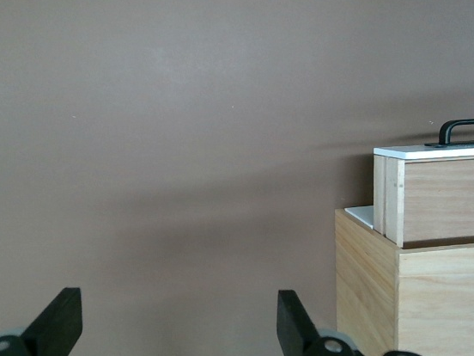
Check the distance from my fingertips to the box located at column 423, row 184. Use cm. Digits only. 40.3
